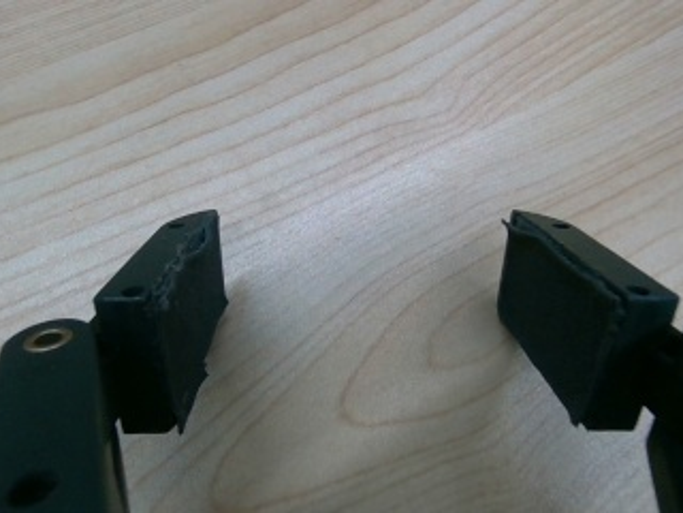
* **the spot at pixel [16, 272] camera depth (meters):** 0.104
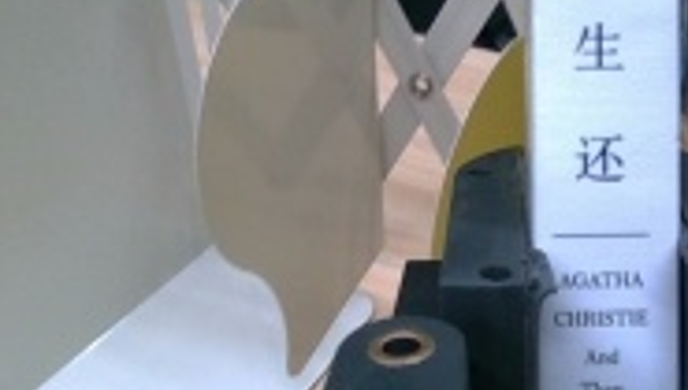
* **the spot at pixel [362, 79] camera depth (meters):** 0.274
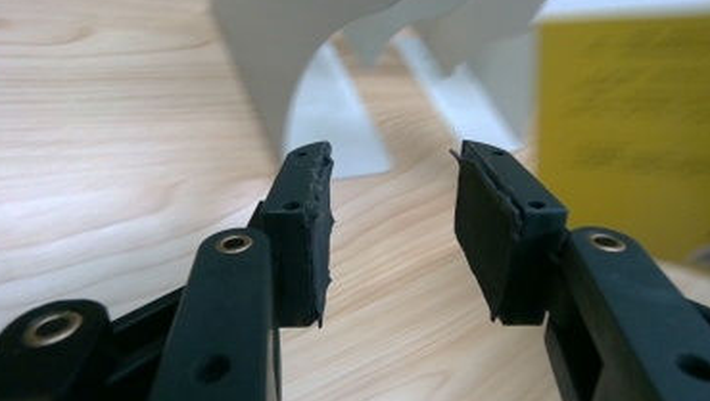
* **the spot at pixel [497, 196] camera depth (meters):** 0.085
